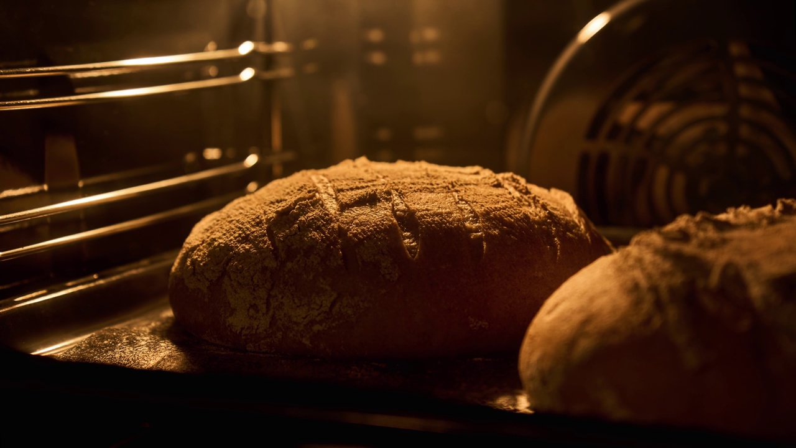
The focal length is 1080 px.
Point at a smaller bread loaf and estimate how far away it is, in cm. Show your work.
Location: (379, 263)
Endpoints: (172, 282), (608, 244)
Size in pixels = √((608 - 172)² + (282 - 244)²) = 438 px
True size ≈ 23.0 cm
Distance = focal length × true size / size in pixels = 1080 × 23.0 / 438 = 56.7 cm
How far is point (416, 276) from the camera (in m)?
0.549
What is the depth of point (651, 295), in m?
0.460
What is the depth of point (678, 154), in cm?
74.6
